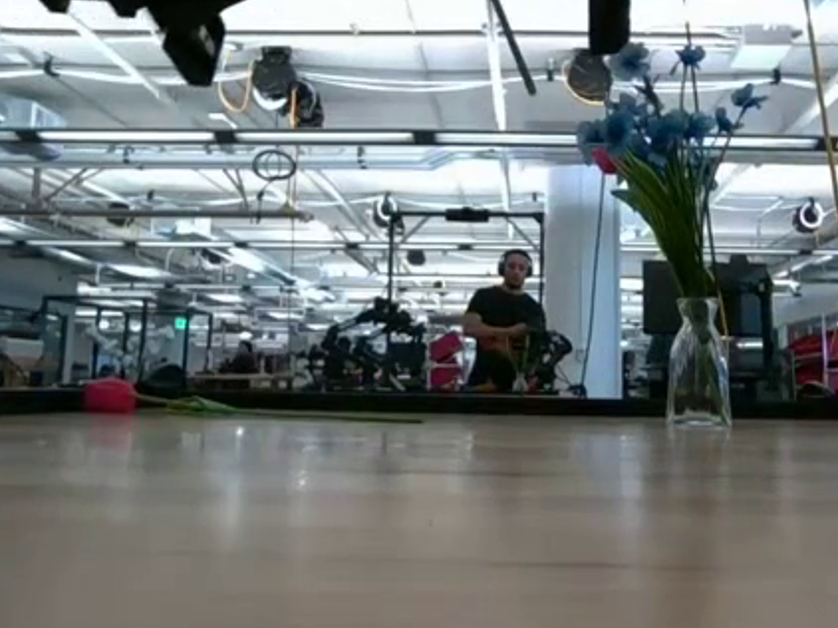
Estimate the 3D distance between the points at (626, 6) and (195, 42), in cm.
29.3
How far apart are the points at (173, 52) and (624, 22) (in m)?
0.291
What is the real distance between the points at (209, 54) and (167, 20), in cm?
5.1
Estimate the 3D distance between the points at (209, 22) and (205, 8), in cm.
8.6
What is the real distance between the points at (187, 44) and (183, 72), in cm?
2.4
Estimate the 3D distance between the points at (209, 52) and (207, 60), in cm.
0.6
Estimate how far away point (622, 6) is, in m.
0.400
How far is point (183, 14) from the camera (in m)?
0.389
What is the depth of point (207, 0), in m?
0.385
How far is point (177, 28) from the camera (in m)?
0.433
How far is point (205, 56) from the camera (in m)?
0.456
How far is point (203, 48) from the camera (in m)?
0.455
